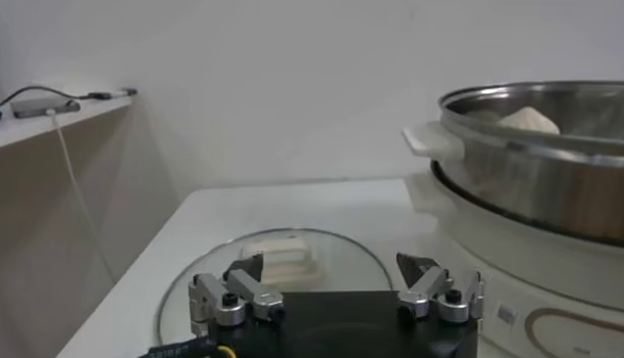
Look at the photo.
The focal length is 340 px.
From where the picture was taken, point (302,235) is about 0.528m away.
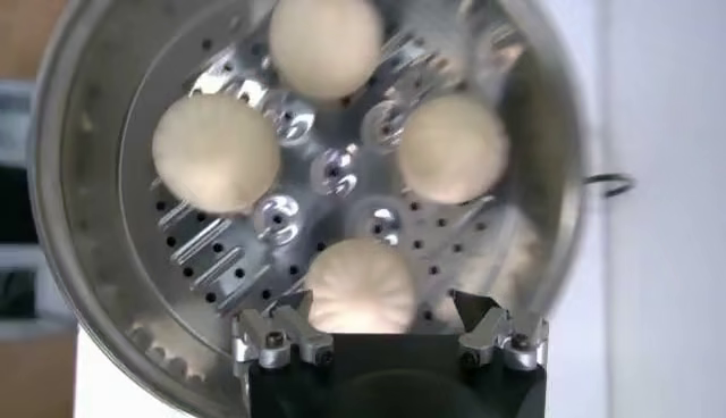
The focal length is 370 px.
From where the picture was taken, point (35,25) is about 1.021m away.
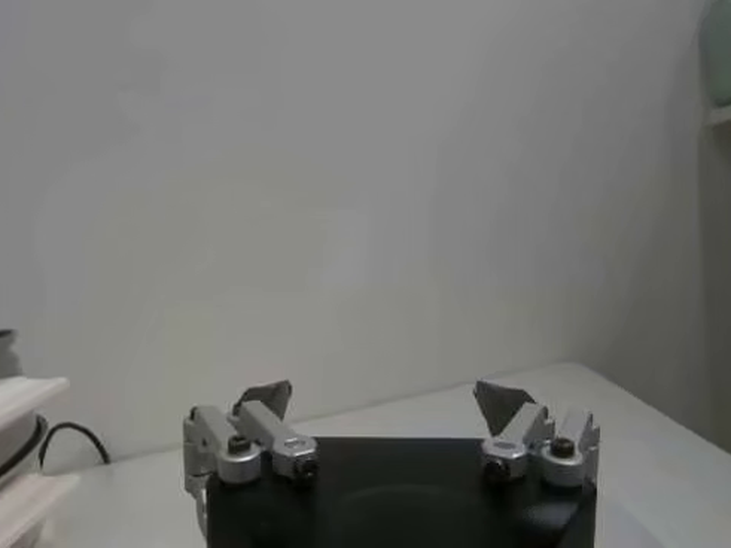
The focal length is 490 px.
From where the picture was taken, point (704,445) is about 0.408m away.
